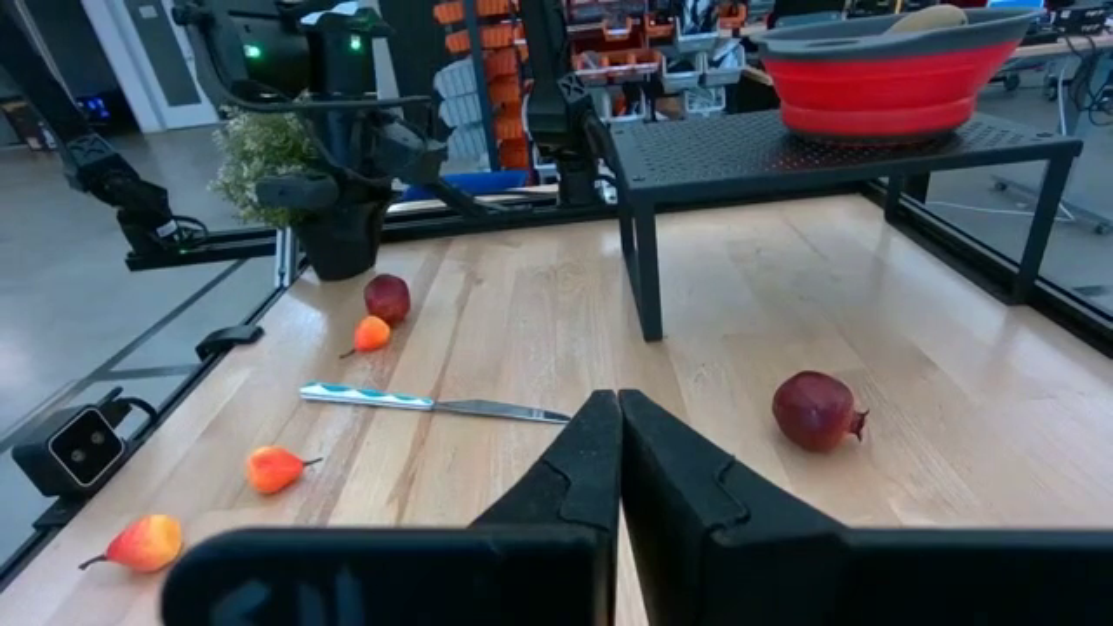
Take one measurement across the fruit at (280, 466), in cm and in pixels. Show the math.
Real span ~ 2.9 cm
Endpoints: (266, 448), (293, 482)
Span in the image = sqrt((293 - 266)**2 + (482 - 448)**2) = 43 px
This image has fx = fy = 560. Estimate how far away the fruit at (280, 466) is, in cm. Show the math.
Depth = focal length * real span / span in the image = 560 * 2.9 / 43 = 37.8 cm
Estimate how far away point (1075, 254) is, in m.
2.267
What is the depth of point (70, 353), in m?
2.467
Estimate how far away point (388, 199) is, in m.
0.517
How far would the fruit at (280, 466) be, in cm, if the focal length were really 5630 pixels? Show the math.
Depth = focal length * real span / span in the image = 5630 * 2.9 / 43 = 379.7 cm
